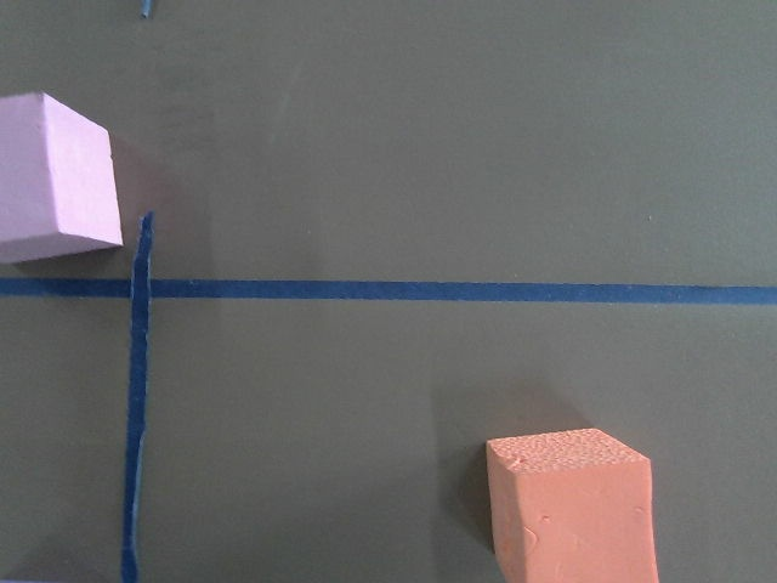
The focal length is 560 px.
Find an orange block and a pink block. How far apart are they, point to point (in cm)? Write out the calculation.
Orange block: pixel (571, 491), depth ≈ 24.1 cm
Pink block: pixel (57, 187), depth ≈ 24.0 cm
Gap in the image plane ≈ 25.5 cm
Depth gap = 24.1 - 24.0 = 0.1 cm
Total distance = √(gap in the image plane² + depth gap²) = √(25.5² + 0.1²) = 25.5 cm
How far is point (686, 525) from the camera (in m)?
0.30
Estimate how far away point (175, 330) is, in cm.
29.6
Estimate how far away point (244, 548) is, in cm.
29.5
